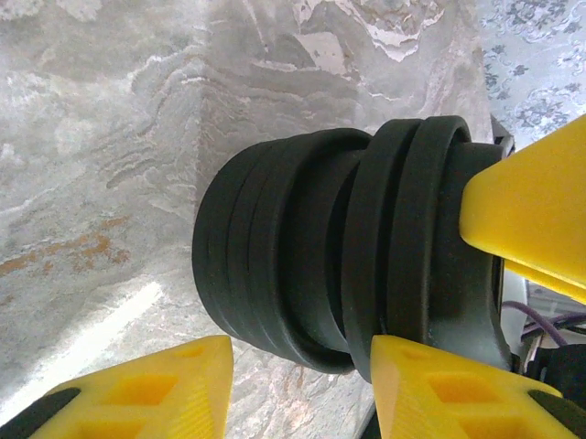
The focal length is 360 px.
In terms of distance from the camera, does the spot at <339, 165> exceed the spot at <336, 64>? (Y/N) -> N.
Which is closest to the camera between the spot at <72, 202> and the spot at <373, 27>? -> It looks like the spot at <72, 202> is nearer.
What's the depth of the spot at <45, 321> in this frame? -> About 3.9 in.
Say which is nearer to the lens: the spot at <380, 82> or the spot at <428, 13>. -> Closer: the spot at <380, 82>
